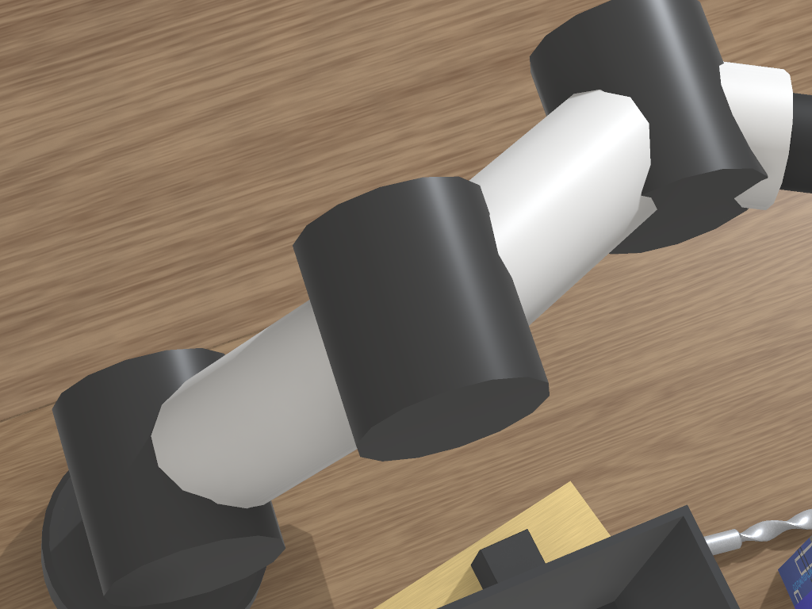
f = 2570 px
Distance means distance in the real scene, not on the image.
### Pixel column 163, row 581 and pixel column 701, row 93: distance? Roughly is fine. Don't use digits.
thirty-eight centimetres

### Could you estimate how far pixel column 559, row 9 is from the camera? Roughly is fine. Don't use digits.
two hundred sixty-three centimetres

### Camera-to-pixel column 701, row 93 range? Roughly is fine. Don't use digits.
one hundred thirty-three centimetres

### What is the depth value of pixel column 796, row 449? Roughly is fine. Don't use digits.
one hundred fifty-eight centimetres

